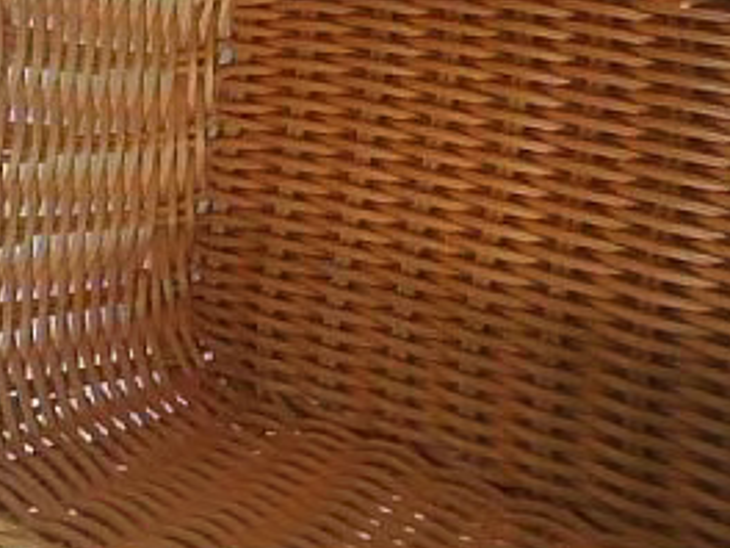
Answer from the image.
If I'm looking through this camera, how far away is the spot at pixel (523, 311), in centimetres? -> 33.4 centimetres from the camera.
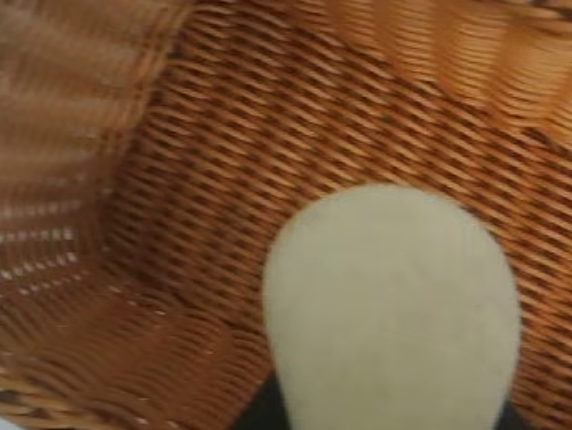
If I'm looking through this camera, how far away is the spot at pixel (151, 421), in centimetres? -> 26.3 centimetres from the camera.
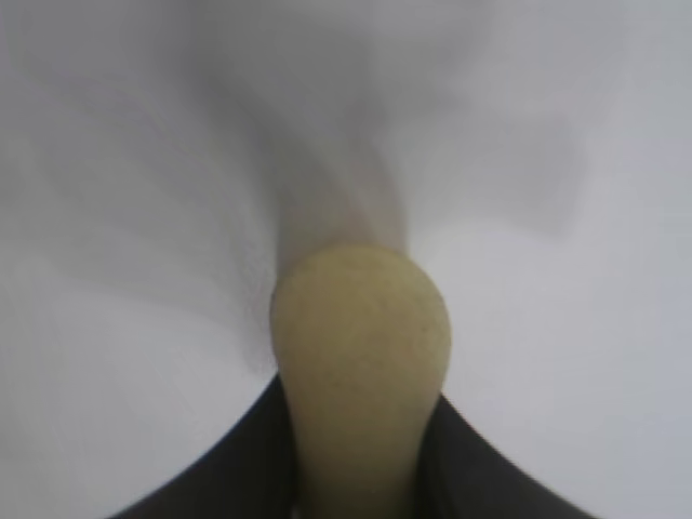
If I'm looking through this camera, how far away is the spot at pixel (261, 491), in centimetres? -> 6.9 centimetres from the camera.
